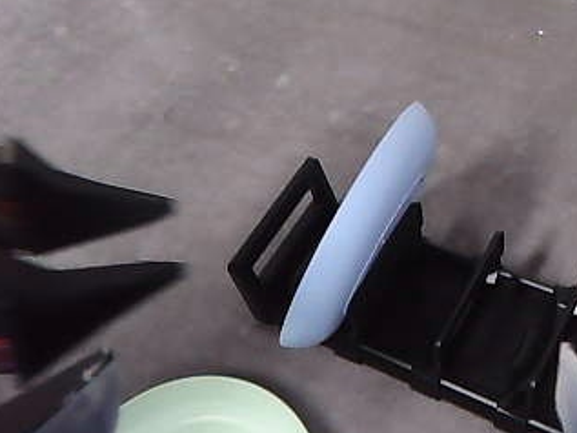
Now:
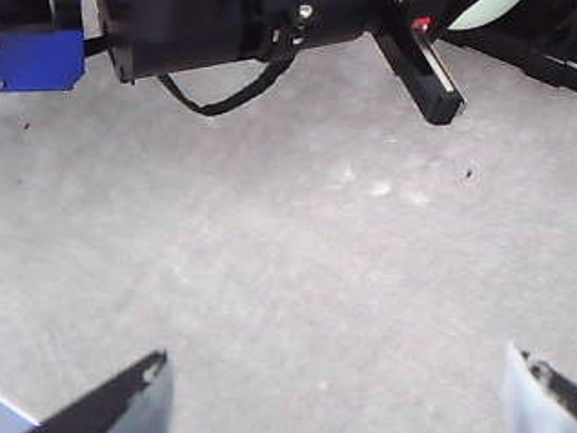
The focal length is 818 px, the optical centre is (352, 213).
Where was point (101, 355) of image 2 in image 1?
out of view
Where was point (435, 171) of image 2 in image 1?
out of view
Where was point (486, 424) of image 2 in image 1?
out of view
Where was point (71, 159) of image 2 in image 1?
out of view
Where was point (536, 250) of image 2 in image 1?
out of view
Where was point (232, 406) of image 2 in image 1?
out of view
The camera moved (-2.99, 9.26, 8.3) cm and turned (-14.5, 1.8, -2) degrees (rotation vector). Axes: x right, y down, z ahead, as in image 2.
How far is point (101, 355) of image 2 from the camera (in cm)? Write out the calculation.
Same point in image 1: out of view, so can't triangulate
Depth ≈ 49.2 cm
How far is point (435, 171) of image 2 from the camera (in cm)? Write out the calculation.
Same point in image 1: out of view, so can't triangulate
Depth ≈ 50.7 cm
